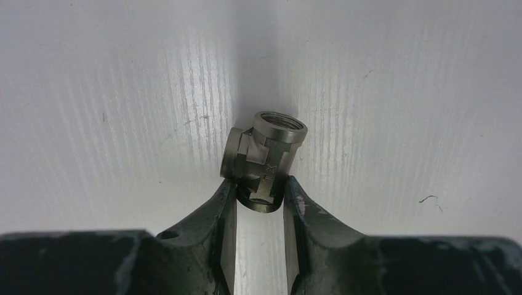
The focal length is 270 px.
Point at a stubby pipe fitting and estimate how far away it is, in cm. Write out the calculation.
Location: (260, 147)
Opposite edges: (242, 203), (275, 112)
Span in the image = sqrt((275 - 242)^2 + (203 - 112)^2) = 97 px
Physical span: about 4.9 cm
Distance from the camera = focal length * physical span / span in the image = 270 * 4.9 / 97 = 13.6 cm
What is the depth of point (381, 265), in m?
0.032
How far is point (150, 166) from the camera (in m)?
0.150
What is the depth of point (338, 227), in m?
0.079
